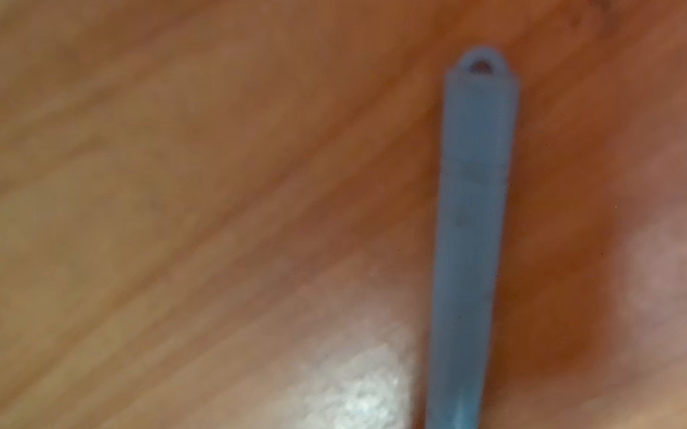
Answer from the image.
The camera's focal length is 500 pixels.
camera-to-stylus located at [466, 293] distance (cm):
6.8
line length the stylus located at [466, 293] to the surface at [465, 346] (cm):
0.9
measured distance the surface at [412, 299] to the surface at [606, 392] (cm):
3.4
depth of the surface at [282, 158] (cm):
7.0
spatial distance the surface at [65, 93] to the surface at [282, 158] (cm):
2.9
